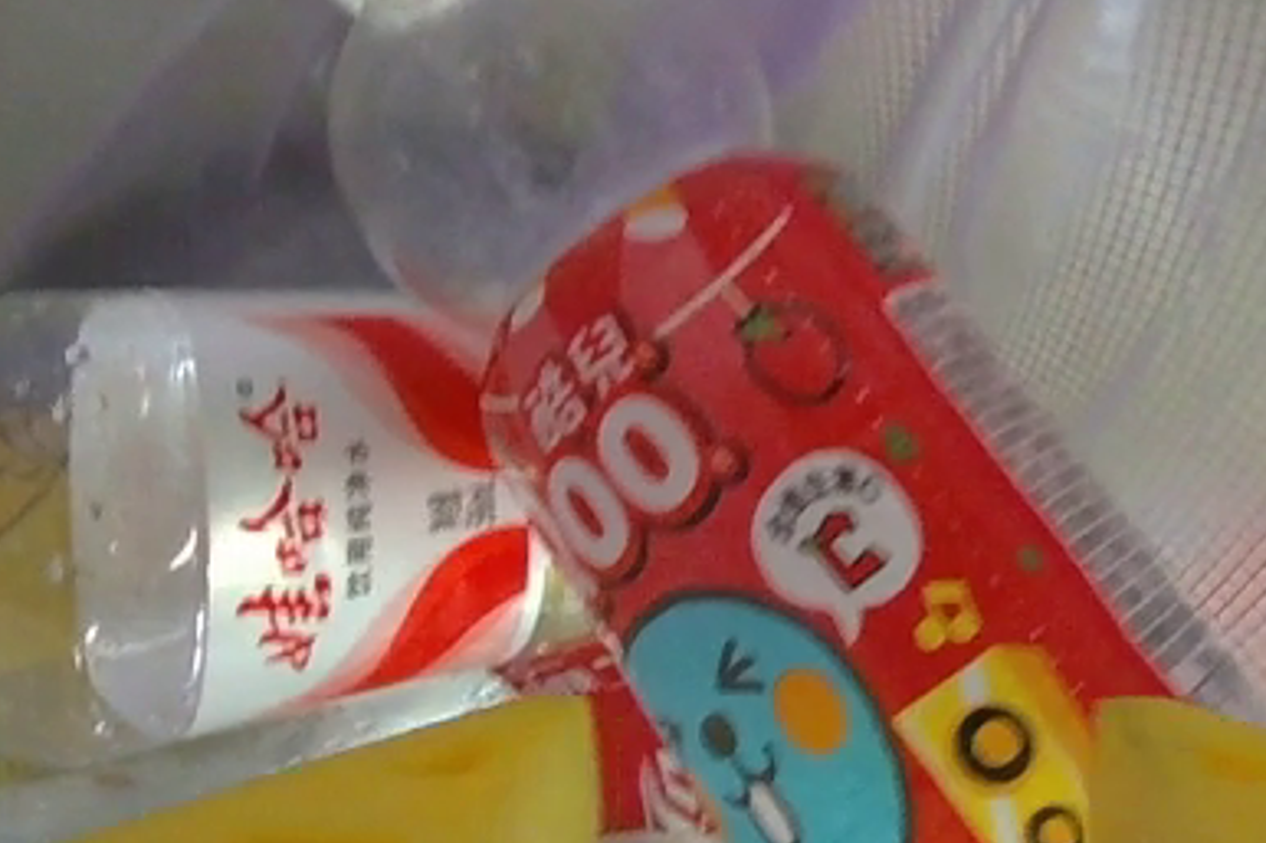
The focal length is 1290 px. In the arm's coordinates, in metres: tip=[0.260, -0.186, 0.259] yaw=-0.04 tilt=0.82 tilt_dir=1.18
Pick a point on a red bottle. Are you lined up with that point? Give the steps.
Red bottle: pixel (828, 575)
Where the gripper would land, going straight down: (666, 649)
Gap right in the image ≈ 0.015 m
Gap up in the image ≈ 0.009 m
Image right, in the arm's axes = (cos(yaw), sin(yaw)) = (cos(-0.04), sin(-0.04)) = (0.999, -0.040)
Image up, in the arm's axes = (-sin(yaw), cos(yaw)) = (0.040, 0.999)
Move = gap right × image right + gap up × image up = 0.015 × (0.999, -0.040) + 0.009 × (0.040, 0.999) = (0.015, 0.008) m
New position = tip + move = (0.260, -0.186) + (0.015, 0.008) = (0.275, -0.178) m
Distance to move = √(0.015² + 0.008²) = 0.017 m
Lined up (within 0.02 m)? 0.017 < 0.02, so yes
